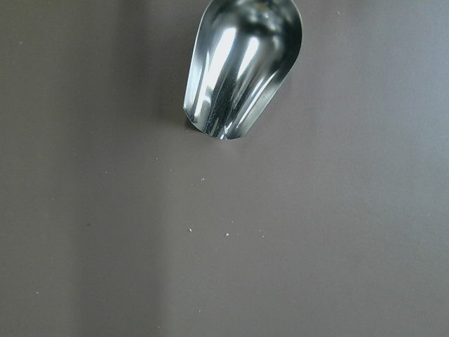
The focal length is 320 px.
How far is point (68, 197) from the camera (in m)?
0.338
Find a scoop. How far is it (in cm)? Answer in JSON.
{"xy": [247, 48], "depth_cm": 31.6}
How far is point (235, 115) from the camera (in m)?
0.323
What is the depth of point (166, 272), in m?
0.344
